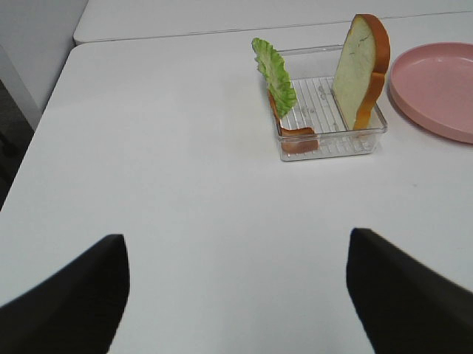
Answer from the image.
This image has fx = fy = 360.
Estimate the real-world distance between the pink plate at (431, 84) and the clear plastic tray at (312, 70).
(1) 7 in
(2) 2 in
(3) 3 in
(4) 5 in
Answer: 1
